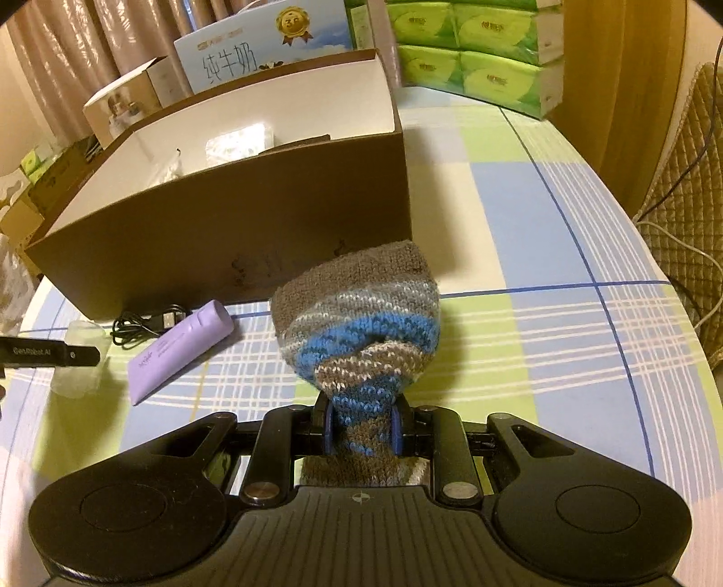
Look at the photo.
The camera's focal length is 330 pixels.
Prompt: Looking at this photo, is the spot at (597, 88) or the spot at (521, 239) farther from where the picture was taken?
Response: the spot at (597, 88)

Prompt: Which is the closer of the two, the spot at (352, 174) or the spot at (440, 217)?
Response: the spot at (352, 174)

Prompt: What's the distance to the spot at (499, 180) from the camera position, in centimetres?
Response: 29.4 centimetres

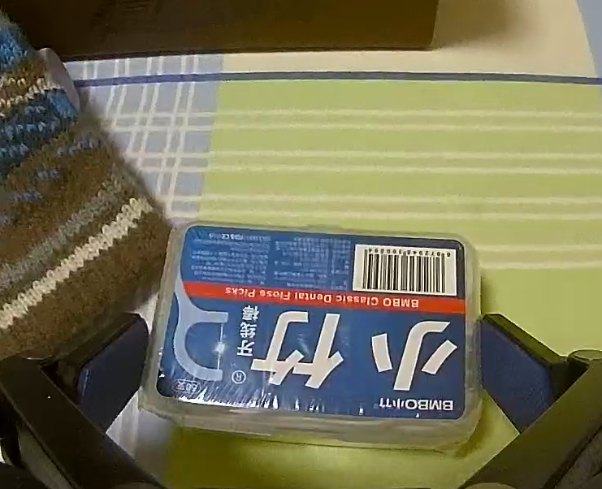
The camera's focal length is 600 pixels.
Prompt: Looking at this photo, is the spot at (137, 255) or the spot at (553, 12) farther from where the picture was taken?
Response: the spot at (553, 12)

Prompt: Which is the closer of the two, the spot at (531, 365) or the spot at (257, 150)?
Response: the spot at (531, 365)

Prompt: What's the distance to the spot at (502, 175) from the camera position, in centimetres?
Response: 19.6 centimetres

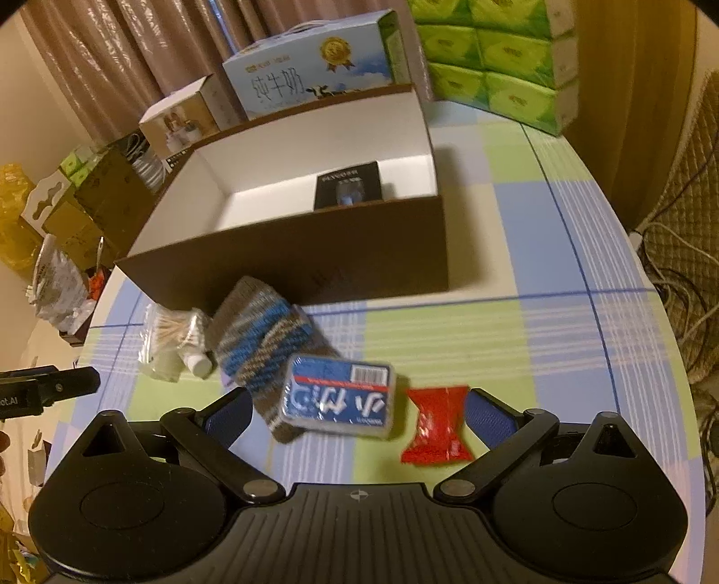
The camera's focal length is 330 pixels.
Prompt: Looking at this photo, is the spot at (259, 413) or the spot at (210, 122) farther from where the picture was taken?
Response: the spot at (210, 122)

Prompt: Which is the closer of the two, the spot at (132, 141) or the spot at (104, 142)?
Response: the spot at (132, 141)

Prompt: What's the distance to the spot at (361, 268) from the camera position, in centimetres?
Response: 28.8 centimetres

